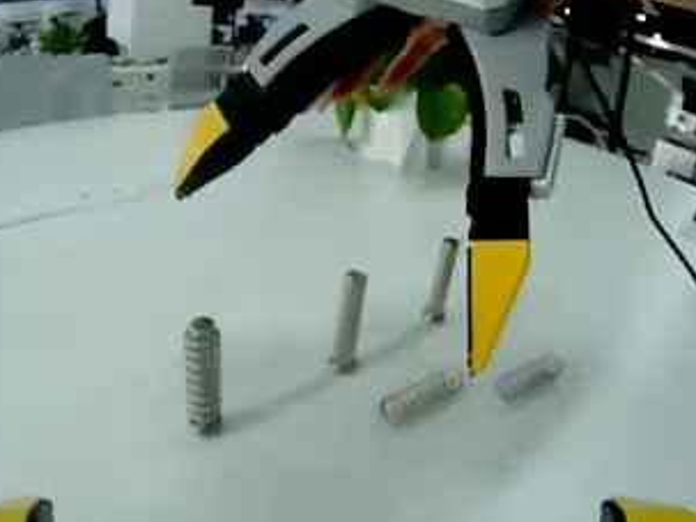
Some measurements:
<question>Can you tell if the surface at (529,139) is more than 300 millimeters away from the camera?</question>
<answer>No.</answer>
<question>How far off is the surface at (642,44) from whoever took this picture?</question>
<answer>~4661 millimeters.</answer>
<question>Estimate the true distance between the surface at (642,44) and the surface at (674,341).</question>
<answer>~6048 millimeters.</answer>
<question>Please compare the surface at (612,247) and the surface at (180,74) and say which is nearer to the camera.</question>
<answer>The surface at (612,247).</answer>
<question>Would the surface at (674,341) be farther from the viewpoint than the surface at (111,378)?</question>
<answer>Yes.</answer>
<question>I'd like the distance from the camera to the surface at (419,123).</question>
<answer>~663 millimeters.</answer>
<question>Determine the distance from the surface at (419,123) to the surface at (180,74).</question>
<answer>~2853 millimeters.</answer>
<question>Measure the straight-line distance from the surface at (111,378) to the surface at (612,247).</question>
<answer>~581 millimeters.</answer>
